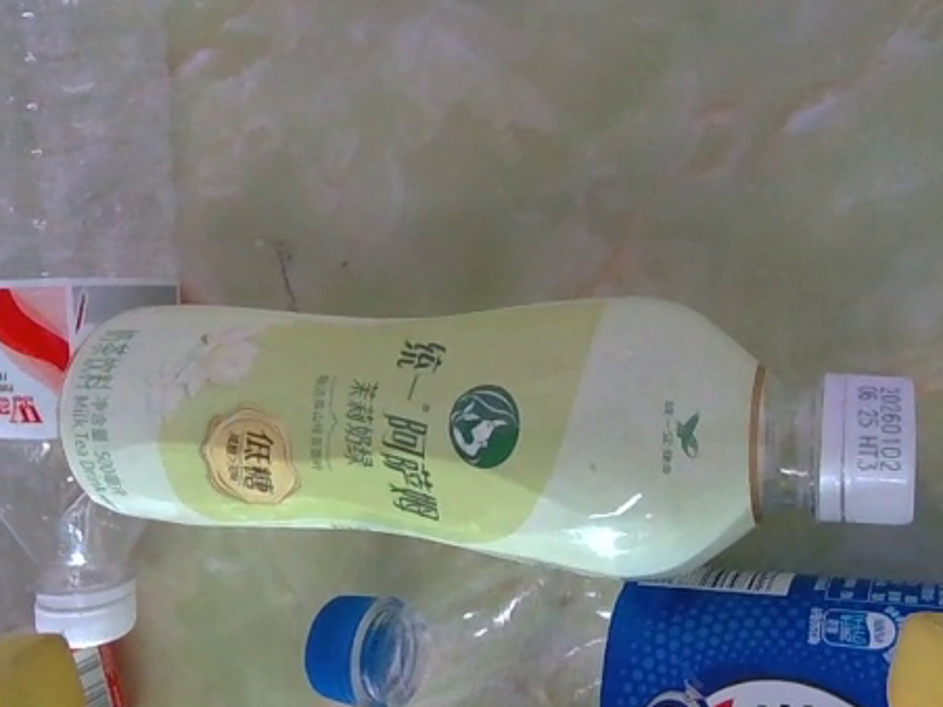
Increasing the gripper's distance from the blue Pepsi bottle at column 776, row 701 requires a lateral move to the left.
In the image, the sideways direction toward the green-label bottle at column 423, row 440 for the gripper is left.
Toward the blue Pepsi bottle at column 776, row 701, the green-label bottle at column 423, row 440 must move in the image in this vertical direction: down.
